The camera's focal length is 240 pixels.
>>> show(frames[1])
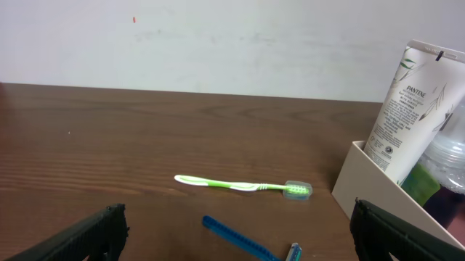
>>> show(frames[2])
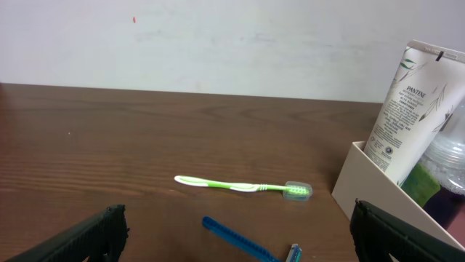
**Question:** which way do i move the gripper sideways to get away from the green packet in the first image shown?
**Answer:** Left

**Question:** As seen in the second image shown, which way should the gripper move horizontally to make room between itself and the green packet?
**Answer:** Left

